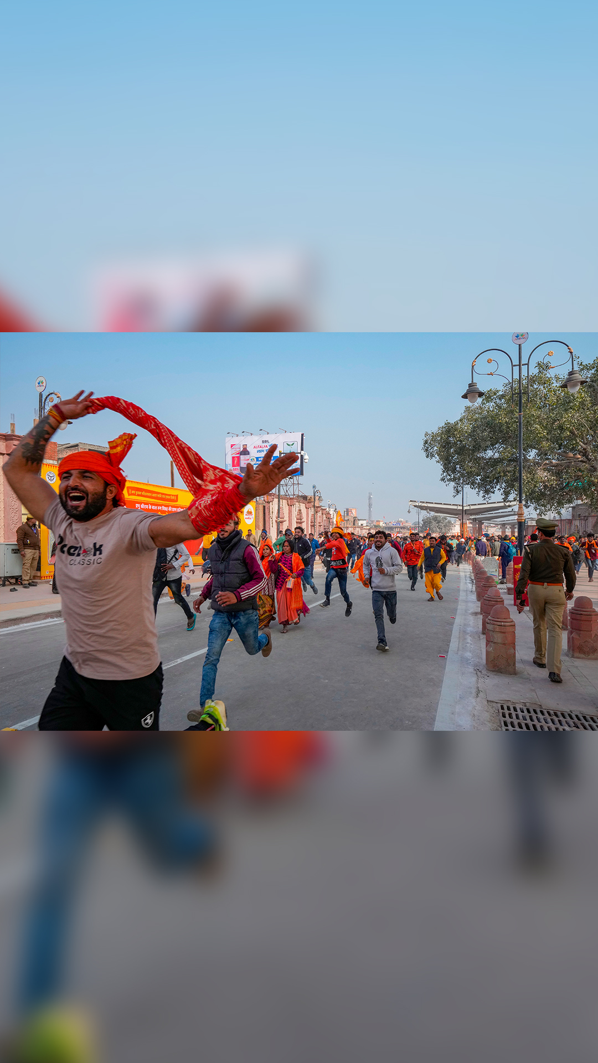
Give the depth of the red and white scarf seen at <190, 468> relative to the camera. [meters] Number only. 2.840
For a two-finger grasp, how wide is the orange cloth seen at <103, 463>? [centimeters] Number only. 26.2
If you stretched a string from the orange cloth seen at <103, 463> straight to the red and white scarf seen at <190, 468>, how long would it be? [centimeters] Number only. 40.2
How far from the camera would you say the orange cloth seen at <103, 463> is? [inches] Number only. 101.1
